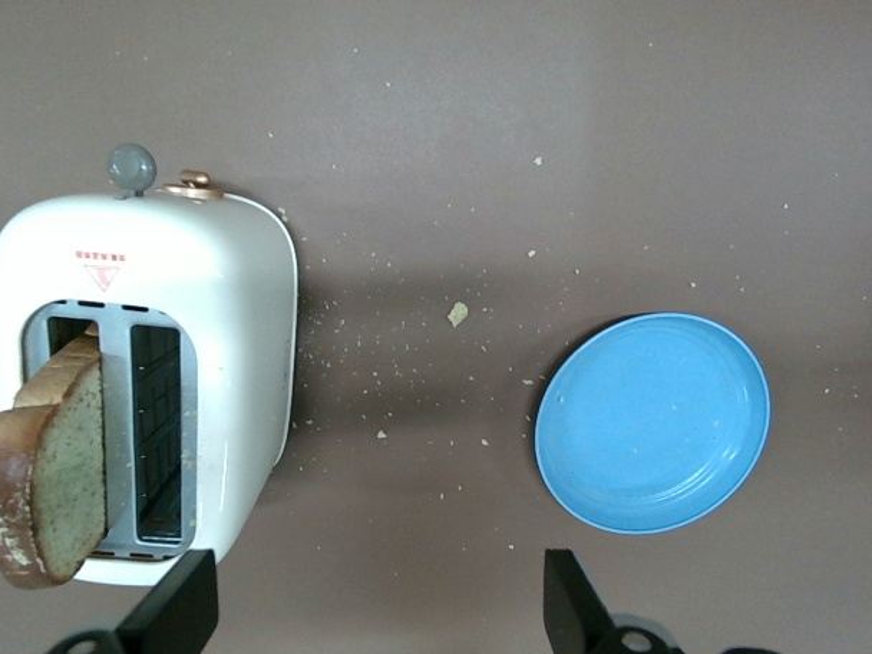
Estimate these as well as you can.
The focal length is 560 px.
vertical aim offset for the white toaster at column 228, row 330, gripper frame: up: 6.1 cm
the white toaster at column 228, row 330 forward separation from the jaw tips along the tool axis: 12.8 cm
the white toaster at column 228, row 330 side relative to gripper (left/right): left
